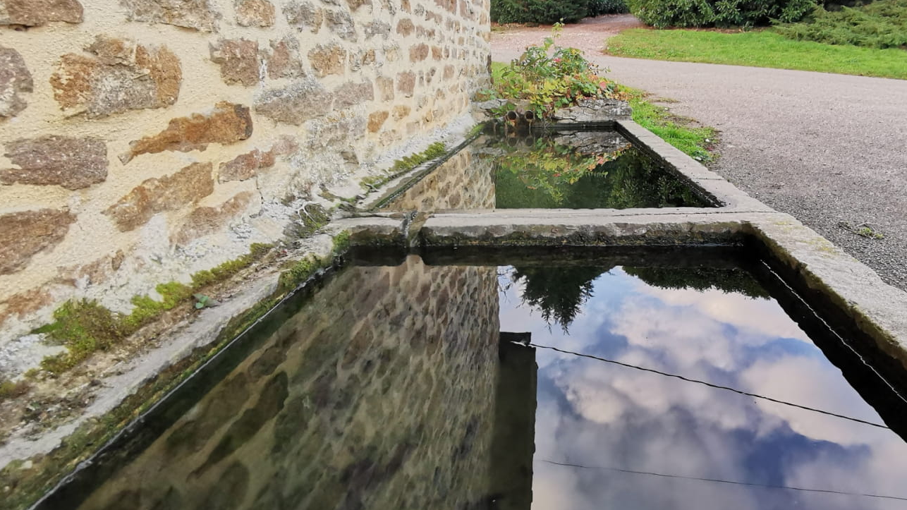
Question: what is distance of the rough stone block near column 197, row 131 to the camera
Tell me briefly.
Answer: Estimated at 1.34 m.

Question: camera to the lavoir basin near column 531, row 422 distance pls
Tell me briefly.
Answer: About 1.07 m from the camera.

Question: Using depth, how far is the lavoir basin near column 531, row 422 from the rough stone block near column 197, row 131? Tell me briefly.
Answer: About 0.91 m, straight-line.

